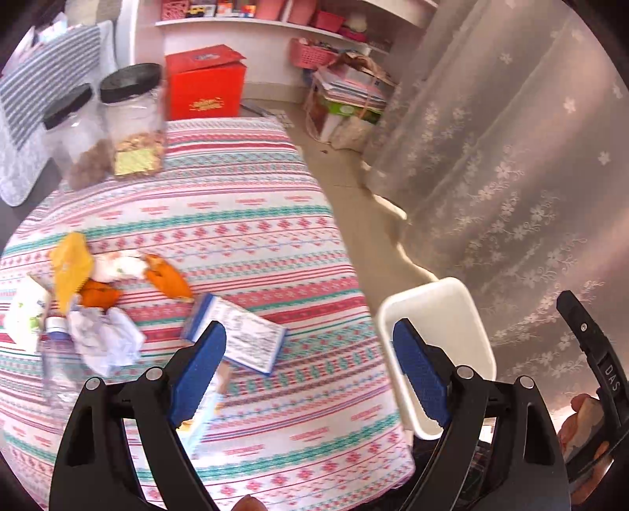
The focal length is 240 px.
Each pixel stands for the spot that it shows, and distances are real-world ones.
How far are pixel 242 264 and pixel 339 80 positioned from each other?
776 mm

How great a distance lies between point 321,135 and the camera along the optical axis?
0.906 metres

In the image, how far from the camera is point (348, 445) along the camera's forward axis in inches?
8.22

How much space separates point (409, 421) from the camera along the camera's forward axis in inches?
9.49

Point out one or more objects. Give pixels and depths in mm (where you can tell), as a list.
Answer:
- red box (205, 86): 575 mm
- blue-and-white carton (244, 337): 228 mm
- yellow wrapper (70, 263)
- patterned tablecloth (256, 219): 322 mm
- clear plastic bottle (54, 370)
- blurred pale carton (206, 412): 171 mm

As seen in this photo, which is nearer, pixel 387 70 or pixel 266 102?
pixel 387 70

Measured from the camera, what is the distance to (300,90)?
1009 mm

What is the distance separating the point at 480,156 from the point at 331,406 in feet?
1.831

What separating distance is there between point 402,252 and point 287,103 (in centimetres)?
92.2

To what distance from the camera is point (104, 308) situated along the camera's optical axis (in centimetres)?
19.1

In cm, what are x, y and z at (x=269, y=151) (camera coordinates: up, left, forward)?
(19.5, 7.3, 39.8)

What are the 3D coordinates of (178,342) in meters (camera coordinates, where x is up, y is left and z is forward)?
(-0.087, 0.140, 0.219)

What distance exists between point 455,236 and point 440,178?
204 mm

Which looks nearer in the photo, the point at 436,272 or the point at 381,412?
the point at 381,412

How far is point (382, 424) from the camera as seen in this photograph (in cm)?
23.0

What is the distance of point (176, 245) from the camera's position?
270 millimetres

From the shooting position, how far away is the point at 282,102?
40.58 inches

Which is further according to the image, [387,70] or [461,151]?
[387,70]
